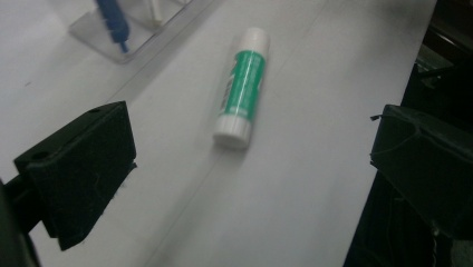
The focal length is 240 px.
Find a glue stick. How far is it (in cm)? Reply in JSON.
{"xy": [240, 88], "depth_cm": 17.2}
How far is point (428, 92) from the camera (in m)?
0.302
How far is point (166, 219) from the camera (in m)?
0.154
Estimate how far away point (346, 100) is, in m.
0.211
